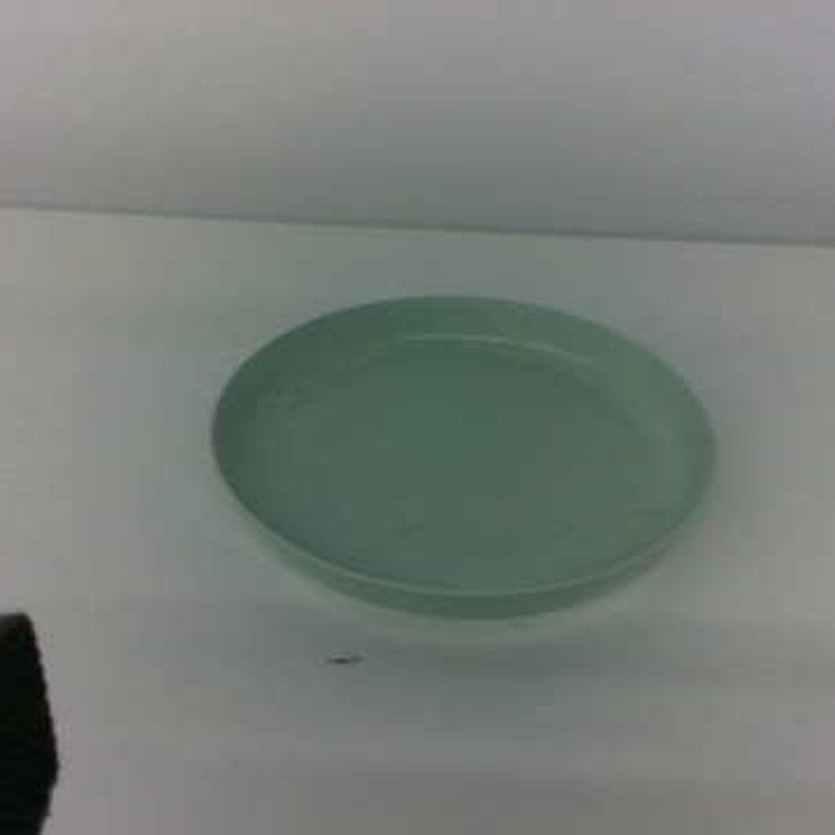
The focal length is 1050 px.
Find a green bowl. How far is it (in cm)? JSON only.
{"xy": [462, 444], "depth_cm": 41.8}
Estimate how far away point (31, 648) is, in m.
0.115
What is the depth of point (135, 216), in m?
0.580
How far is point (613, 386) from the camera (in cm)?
45.1
